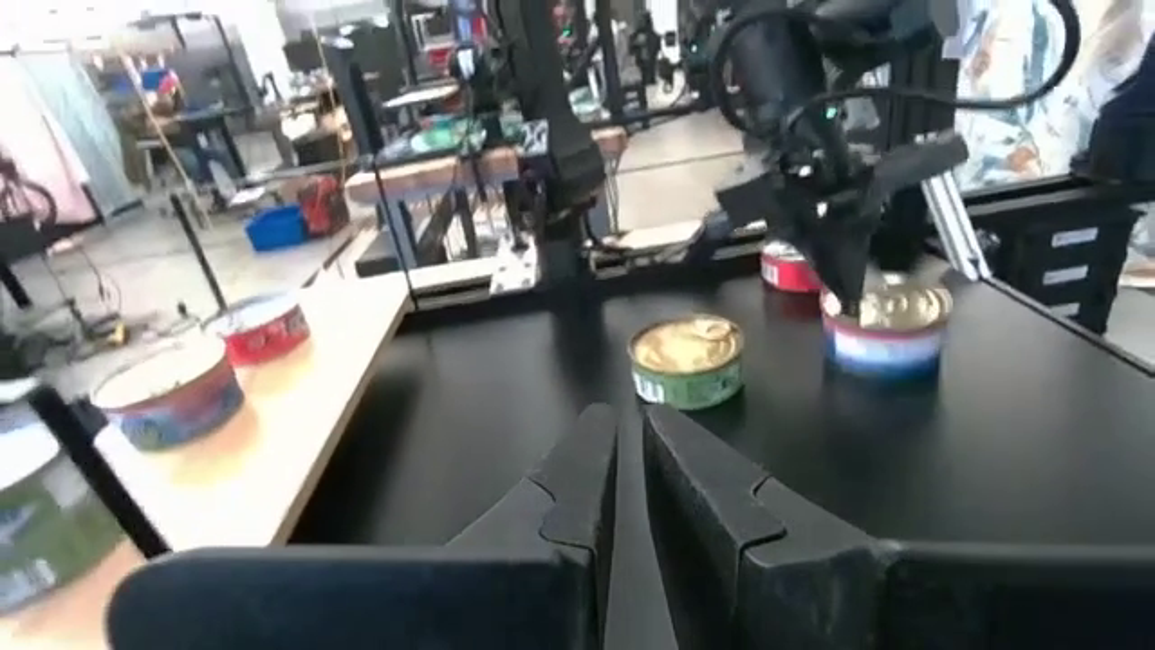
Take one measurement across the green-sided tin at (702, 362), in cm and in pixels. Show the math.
Real size ≈ 7.6 cm
Opposite edges: (632, 362), (740, 362)
Apparent size = 740 - 632 = 108 px
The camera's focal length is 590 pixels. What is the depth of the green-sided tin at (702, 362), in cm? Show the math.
Depth = focal length * real size / apparent size = 590 * 7.6 / 108 = 41.5 cm
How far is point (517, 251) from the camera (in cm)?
72.5
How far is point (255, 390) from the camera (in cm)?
45.8
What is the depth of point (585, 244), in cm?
61.7
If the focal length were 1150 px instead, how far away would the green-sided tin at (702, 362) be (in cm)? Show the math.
Depth = focal length * real size / apparent size = 1150 * 7.6 / 108 = 80.9 cm
